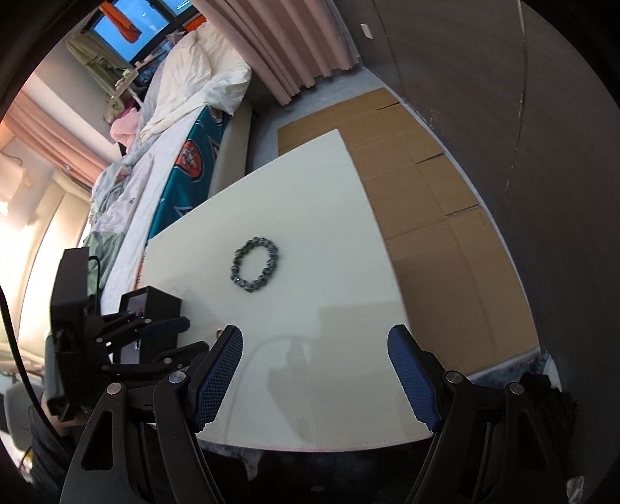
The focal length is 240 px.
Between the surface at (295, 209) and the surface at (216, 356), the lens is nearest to the surface at (216, 356).
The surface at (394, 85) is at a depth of 0.893 meters.
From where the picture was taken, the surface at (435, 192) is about 0.671 meters away.
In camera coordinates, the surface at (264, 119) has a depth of 1.366 meters.
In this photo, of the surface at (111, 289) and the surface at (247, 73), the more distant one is the surface at (247, 73).
